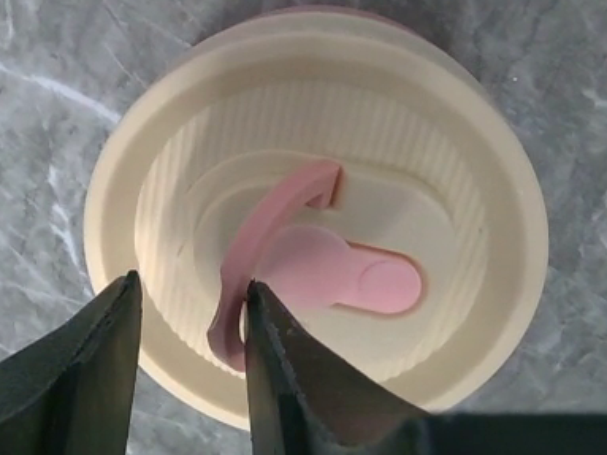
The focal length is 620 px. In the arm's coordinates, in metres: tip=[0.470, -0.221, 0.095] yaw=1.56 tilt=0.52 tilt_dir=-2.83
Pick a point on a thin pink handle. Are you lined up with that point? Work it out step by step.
Thin pink handle: at (308, 186)
Where the gripper would land: (203, 266)
Gap right in the picture ~ 0.026 m
Gap up in the picture ~ 0.025 m
Picture right, in the arm's axes = (cos(yaw), sin(yaw)) = (cos(1.56), sin(1.56)) = (0.011, 1.000)
Picture up, in the arm's axes = (-sin(yaw), cos(yaw)) = (-1.000, 0.011)
Move = gap right * picture right + gap up * picture up = 0.026 * (0.011, 1.000) + 0.025 * (-1.000, 0.011) = (-0.025, 0.026) m
New position = tip + move = (0.470, -0.221) + (-0.025, 0.026) = (0.445, -0.195) m
Length of the move = sqrt((-0.025)**2 + 0.026**2) = 0.036 m
Lined up (within 0.02 m)? 0.036 >= 0.02, so no
